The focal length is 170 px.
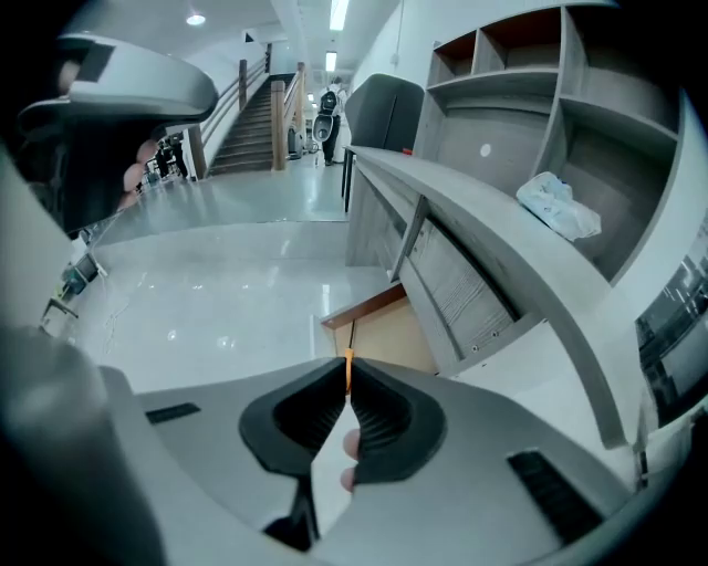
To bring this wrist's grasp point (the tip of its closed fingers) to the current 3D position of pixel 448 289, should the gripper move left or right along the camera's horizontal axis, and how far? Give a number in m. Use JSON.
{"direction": "right", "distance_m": 0.131}

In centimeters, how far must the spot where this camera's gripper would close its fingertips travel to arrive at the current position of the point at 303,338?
70.4

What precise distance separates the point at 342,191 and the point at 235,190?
1.153 m

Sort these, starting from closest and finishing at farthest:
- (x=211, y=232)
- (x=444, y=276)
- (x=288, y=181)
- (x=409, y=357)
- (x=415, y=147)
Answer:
(x=444, y=276), (x=409, y=357), (x=415, y=147), (x=211, y=232), (x=288, y=181)

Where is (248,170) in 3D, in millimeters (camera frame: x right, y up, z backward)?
(-1684, 1745, -2147)

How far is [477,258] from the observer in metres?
0.152

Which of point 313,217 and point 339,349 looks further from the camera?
point 313,217

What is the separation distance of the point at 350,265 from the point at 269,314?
58.8cm

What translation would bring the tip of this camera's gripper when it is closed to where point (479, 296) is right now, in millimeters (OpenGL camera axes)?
(139, 34, -41)

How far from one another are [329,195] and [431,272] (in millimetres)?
1376

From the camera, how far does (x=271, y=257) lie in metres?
1.080

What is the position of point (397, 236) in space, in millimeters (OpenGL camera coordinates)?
(241, 228, -857)

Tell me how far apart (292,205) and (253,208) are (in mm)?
291

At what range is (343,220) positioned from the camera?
100.5 cm

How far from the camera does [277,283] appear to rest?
3.118 ft

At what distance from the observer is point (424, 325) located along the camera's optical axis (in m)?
0.240

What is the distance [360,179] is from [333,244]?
46.6cm

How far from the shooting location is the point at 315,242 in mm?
1052

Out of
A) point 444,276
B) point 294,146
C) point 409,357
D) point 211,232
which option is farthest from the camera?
point 294,146

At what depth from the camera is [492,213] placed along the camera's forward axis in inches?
4.26

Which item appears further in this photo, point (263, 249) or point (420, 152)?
point (263, 249)

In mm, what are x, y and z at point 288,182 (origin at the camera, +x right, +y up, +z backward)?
(-705, 1048, -1606)

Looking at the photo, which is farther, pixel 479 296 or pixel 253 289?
pixel 253 289

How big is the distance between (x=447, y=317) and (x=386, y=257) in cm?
61.8

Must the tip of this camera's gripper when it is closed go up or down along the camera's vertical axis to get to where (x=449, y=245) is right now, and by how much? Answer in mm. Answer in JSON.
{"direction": "up", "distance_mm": 94}

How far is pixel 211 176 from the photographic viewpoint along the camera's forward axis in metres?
2.024

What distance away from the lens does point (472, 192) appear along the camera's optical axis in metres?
0.164
